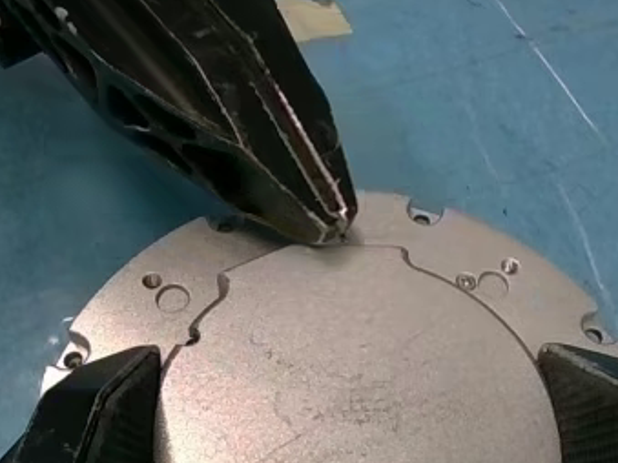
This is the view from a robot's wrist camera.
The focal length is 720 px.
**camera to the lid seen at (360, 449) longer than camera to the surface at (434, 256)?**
Nope

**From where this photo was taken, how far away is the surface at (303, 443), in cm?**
~9.1 cm

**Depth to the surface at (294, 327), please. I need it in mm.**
~103 mm

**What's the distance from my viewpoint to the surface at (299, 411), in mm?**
~94 mm

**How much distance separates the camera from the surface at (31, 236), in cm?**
~16.4 cm

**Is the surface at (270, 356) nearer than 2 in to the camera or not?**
Nope

